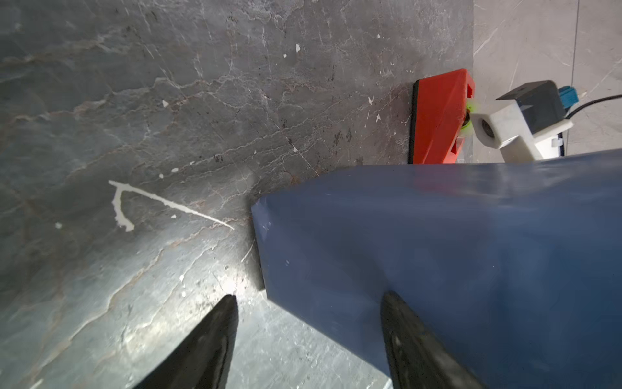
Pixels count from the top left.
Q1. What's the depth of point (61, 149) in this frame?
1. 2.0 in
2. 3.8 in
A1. 2

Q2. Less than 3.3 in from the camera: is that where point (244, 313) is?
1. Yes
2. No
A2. 2

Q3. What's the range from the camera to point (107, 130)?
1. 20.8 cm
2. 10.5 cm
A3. 2

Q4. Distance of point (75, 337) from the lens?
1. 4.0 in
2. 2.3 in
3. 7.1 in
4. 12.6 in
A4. 1

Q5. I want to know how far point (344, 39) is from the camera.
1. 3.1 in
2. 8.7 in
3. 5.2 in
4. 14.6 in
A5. 2

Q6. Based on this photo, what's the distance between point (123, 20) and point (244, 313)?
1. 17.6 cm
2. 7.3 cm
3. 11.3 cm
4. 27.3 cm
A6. 1

